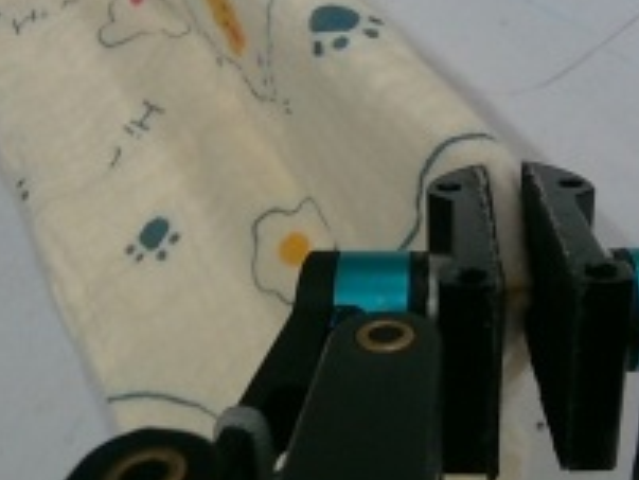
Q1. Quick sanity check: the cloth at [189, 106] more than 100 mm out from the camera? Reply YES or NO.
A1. YES

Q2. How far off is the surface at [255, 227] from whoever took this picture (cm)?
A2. 19.5

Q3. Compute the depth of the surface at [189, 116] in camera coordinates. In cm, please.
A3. 22.1

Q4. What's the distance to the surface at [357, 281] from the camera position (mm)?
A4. 84

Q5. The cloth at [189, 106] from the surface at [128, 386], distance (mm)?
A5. 86

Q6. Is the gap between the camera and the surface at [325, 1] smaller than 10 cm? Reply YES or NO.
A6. NO

